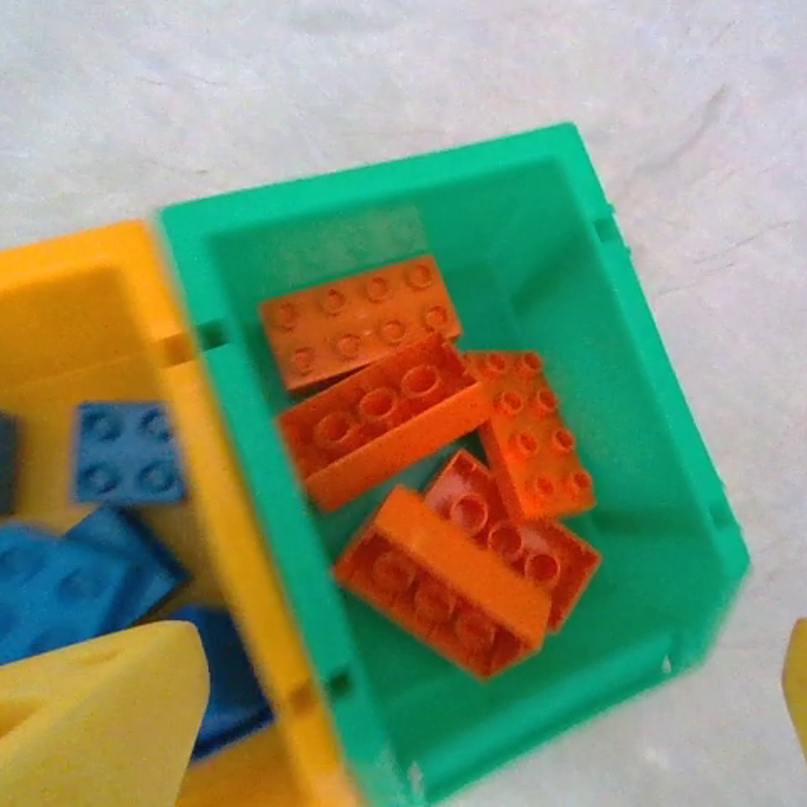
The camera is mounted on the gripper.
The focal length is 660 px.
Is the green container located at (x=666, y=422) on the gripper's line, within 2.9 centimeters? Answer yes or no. No.
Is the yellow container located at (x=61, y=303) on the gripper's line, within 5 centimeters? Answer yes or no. No.
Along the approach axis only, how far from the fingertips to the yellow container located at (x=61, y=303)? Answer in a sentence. That'd be 9.4 centimeters.
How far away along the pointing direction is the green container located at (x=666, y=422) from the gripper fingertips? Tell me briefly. Approximately 9.8 centimeters.
